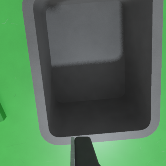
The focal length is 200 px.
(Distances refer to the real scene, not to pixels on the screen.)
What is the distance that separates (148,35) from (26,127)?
0.188 m

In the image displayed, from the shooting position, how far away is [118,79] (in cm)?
24.7

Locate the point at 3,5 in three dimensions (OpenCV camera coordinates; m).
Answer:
(-0.089, -0.087, 0.217)

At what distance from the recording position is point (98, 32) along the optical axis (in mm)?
229

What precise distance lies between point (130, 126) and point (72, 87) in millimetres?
91

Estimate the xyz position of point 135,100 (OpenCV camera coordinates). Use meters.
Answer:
(0.055, 0.019, 0.213)

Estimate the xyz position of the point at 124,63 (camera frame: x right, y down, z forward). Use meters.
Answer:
(0.050, -0.023, 0.242)

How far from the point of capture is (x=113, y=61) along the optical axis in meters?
0.240

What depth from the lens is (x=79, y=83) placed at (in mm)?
245

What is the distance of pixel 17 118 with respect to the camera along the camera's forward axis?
256 mm

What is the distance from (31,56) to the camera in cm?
15.2

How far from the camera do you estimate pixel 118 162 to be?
0.284 m

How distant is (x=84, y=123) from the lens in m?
0.194

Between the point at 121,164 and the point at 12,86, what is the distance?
18.6 centimetres

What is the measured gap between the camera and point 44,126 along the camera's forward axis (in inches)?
6.67
